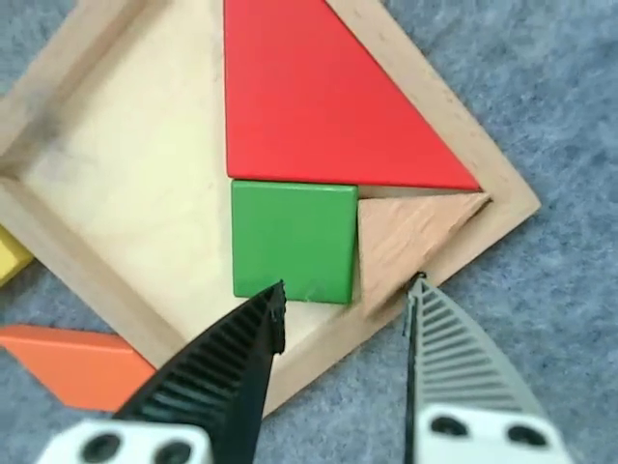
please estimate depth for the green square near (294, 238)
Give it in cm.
about 12.5 centimetres

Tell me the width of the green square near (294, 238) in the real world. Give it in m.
about 0.036 metres

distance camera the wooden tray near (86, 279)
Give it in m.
about 0.137 metres

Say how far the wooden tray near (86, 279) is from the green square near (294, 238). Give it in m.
about 0.068 metres

